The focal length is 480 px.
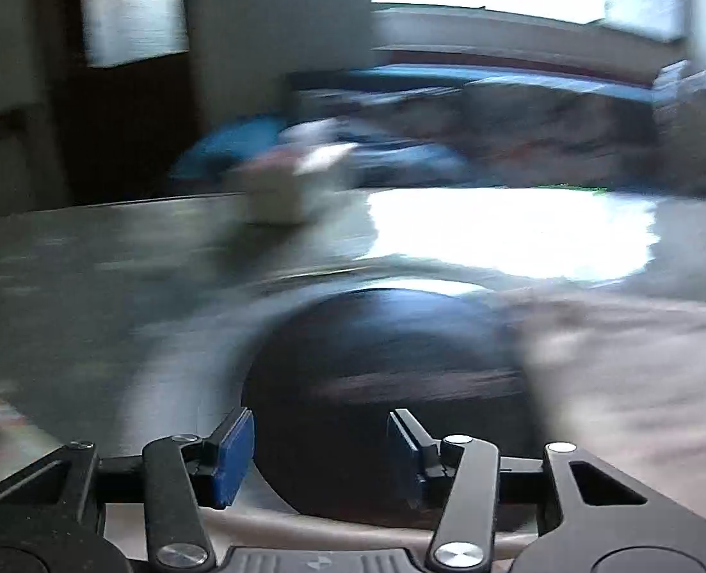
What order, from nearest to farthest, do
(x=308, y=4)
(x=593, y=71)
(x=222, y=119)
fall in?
1. (x=308, y=4)
2. (x=222, y=119)
3. (x=593, y=71)

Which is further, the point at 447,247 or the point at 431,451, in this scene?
the point at 447,247

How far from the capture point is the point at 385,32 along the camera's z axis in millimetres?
2282

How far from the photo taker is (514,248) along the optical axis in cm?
43.3

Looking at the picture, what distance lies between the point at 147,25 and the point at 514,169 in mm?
1888

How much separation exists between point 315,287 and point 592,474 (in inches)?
12.00

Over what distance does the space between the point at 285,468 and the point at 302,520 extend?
39 millimetres

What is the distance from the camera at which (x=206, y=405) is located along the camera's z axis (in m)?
0.263

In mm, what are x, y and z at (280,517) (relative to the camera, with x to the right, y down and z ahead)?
(-31, 103, 194)

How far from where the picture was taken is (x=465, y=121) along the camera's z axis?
5.744ft

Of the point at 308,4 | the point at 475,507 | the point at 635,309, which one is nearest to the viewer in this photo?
the point at 475,507

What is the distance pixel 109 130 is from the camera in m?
2.058

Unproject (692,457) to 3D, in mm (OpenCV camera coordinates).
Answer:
(191, 92, 203)

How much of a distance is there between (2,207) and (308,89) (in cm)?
175.5

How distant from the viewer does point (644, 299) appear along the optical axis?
0.352 meters

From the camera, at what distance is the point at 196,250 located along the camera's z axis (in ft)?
1.427

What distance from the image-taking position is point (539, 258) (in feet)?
1.364

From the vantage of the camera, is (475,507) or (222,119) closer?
(475,507)

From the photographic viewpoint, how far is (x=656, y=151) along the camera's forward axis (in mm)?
1754

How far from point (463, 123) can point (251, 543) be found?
180.1 cm

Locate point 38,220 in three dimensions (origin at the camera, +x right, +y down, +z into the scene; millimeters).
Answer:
(-414, -92, 531)

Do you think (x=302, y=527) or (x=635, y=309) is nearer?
(x=302, y=527)

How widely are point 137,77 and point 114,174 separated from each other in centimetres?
51.3
